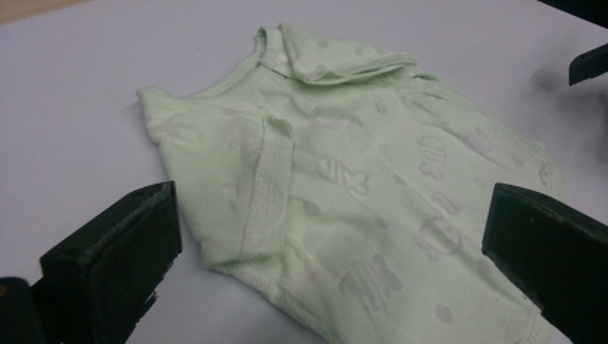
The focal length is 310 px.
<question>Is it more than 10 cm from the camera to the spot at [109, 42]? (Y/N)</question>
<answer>Y</answer>
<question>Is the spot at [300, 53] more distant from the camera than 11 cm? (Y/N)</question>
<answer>Y</answer>
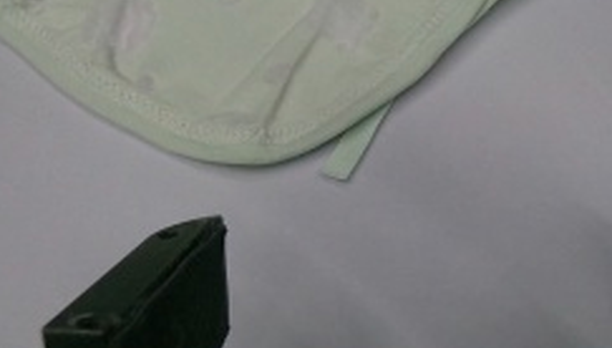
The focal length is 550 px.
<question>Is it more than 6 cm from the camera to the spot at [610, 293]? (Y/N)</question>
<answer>Y</answer>
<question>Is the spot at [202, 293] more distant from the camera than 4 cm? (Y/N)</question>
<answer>Y</answer>
